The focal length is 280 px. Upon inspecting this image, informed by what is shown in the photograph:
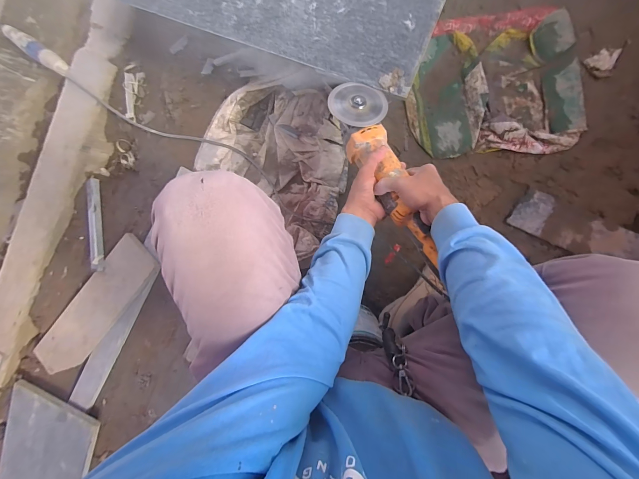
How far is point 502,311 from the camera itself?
0.897ft

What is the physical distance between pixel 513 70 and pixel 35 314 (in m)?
1.53

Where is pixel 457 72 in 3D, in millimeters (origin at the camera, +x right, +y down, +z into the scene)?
(346, -417, 696)

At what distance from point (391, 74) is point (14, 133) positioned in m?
1.28

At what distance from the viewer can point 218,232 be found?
262 millimetres

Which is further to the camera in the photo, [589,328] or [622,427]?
[589,328]

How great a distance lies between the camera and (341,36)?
508mm

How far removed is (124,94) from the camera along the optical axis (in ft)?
2.60

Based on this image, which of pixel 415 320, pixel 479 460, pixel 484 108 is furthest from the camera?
pixel 484 108

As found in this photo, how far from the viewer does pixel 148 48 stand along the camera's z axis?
762 millimetres

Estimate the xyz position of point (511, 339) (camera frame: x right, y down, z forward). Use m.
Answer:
(0.176, 0.092, 0.254)

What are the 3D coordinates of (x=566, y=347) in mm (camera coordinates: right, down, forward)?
(214, 93, 241)

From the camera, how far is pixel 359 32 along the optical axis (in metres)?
0.50

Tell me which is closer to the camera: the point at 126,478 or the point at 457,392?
the point at 126,478

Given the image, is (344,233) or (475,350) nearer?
(475,350)

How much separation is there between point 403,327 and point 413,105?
1.781 ft

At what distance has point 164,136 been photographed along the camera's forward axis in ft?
2.57

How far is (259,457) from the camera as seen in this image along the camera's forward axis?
0.675 ft

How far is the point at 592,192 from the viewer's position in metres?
0.67

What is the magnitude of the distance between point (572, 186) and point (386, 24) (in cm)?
58.6

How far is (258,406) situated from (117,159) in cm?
96.5

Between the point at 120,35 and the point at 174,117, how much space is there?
0.25 meters

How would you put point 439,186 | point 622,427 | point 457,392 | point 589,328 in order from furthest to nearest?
point 439,186 → point 457,392 → point 589,328 → point 622,427
